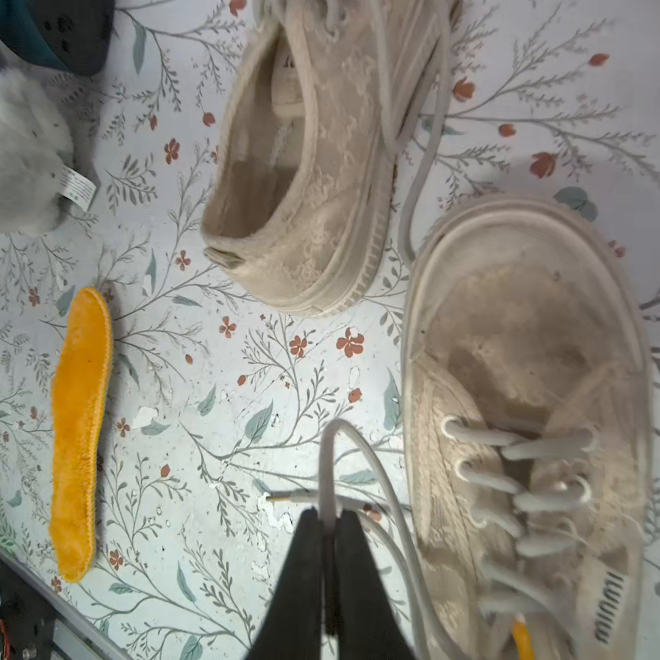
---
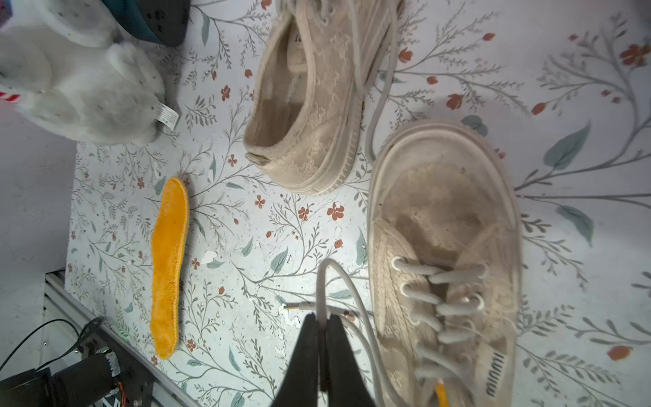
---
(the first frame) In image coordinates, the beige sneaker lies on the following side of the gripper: right.
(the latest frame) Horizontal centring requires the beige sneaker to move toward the left.
